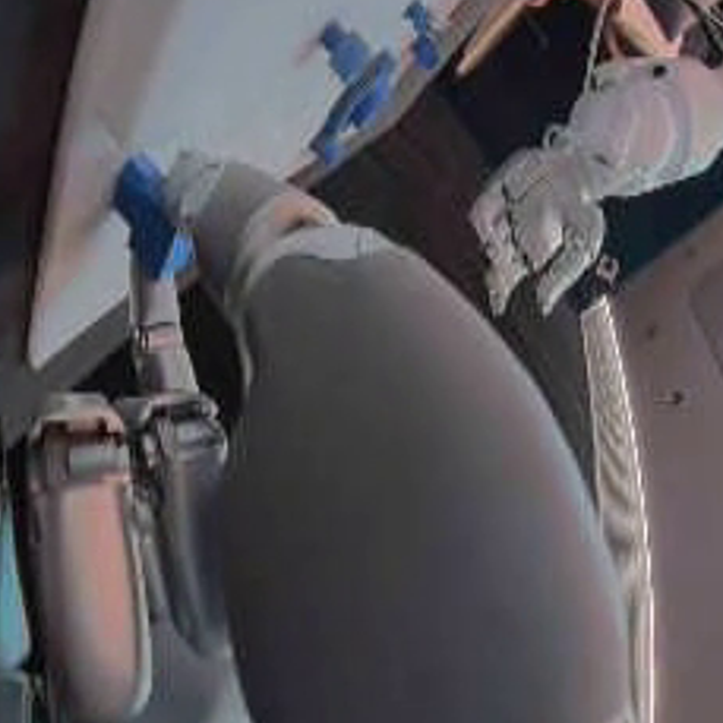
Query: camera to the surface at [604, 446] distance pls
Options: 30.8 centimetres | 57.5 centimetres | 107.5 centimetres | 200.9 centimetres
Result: 200.9 centimetres
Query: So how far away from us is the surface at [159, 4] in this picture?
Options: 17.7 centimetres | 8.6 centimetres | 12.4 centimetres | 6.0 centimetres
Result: 6.0 centimetres
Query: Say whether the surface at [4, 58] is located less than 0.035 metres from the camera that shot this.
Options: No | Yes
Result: No
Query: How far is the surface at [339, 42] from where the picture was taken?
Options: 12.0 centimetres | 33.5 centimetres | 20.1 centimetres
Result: 12.0 centimetres
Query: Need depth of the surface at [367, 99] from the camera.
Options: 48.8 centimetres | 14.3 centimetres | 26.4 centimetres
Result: 26.4 centimetres
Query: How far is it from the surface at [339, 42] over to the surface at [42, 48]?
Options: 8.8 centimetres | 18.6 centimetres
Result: 8.8 centimetres
